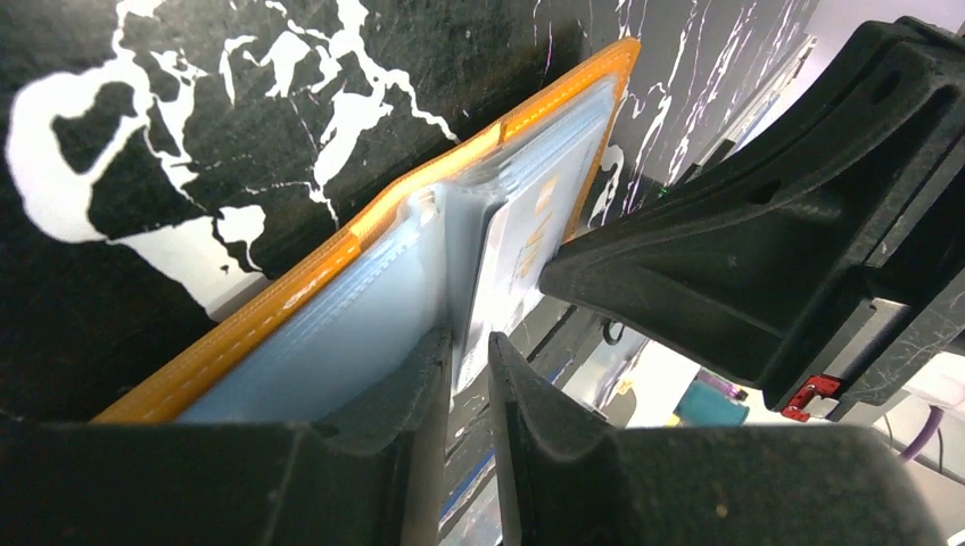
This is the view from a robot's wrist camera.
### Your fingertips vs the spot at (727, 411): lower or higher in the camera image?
higher

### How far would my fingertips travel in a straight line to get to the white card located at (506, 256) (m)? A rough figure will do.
0.03 metres

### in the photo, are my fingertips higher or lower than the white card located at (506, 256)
lower

